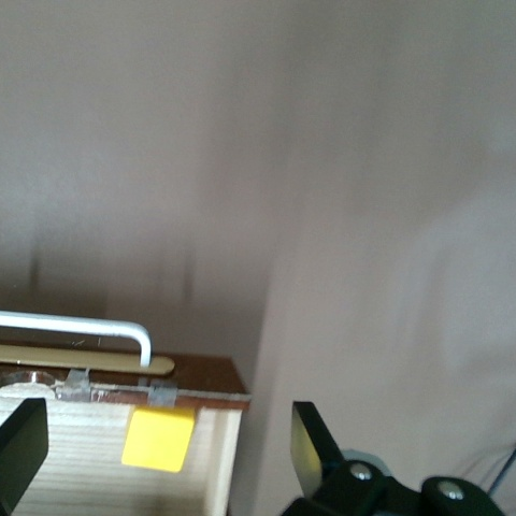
Camera-to-yellow block located at (158,439) range? Reply in plain English.

32.9 centimeters from the camera.

what sideways move puts the gripper in line with the yellow block located at (158,439)? Reply in plain English.

About 2.1 centimeters to the left, I think.

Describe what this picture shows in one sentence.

A robot's dark gripper reaches toward a wooden box-like piece with a metal handle and a yellow square on its front, against a plain pale wall.

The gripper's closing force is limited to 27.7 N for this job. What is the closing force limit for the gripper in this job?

The closing force limit is 27.7 N.

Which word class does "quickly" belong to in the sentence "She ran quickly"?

In that sentence, "quickly" is an adverb.

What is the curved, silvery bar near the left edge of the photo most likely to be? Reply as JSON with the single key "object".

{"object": "metal handle"}

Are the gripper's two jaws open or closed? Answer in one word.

Open

